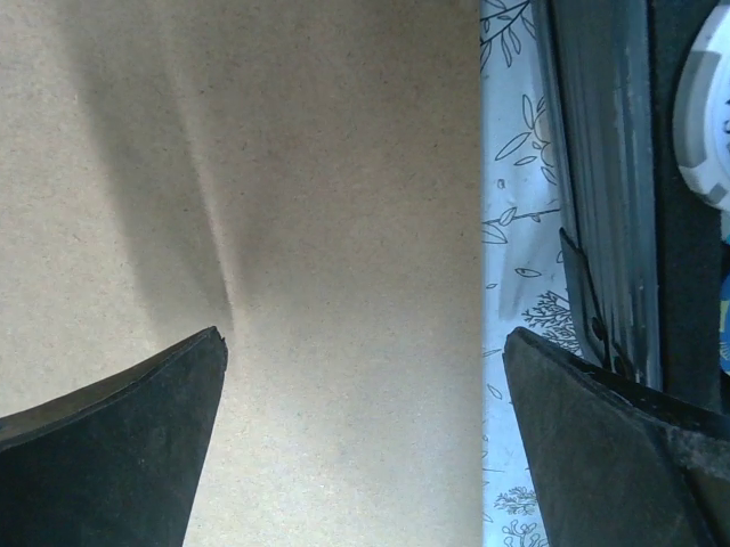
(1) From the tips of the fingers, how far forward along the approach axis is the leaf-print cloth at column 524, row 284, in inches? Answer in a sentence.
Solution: The axial distance from the jaws to the leaf-print cloth at column 524, row 284 is 0.4 inches.
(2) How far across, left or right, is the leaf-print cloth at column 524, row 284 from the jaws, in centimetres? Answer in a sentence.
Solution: The off-center distance of the leaf-print cloth at column 524, row 284 from the gripper centerline is 4.8 centimetres right.
